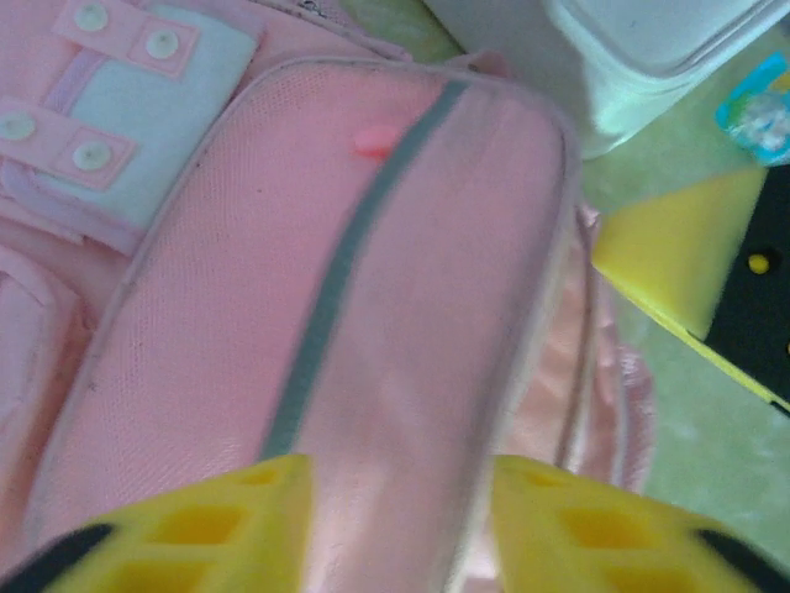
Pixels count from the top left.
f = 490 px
Question: If you push the white case located at x=654, y=62 toward the centre of the photo, on which side of it are you, left or right?
Answer: right

Question: When adding a border on one side to centre the yellow slab located at x=679, y=260, which side is left without a border, right or left?
Answer: left

